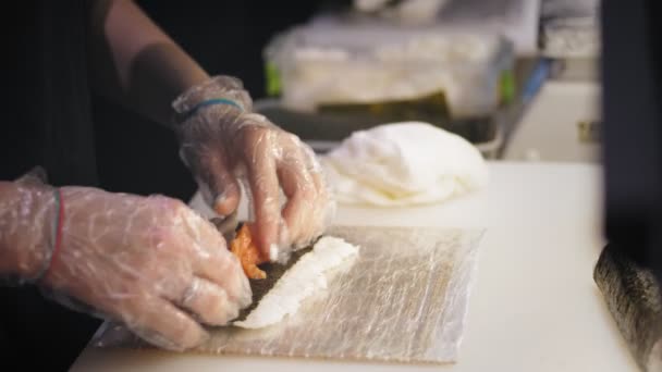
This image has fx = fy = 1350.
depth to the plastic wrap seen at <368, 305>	94.9 cm.
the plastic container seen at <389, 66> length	25.9 cm.
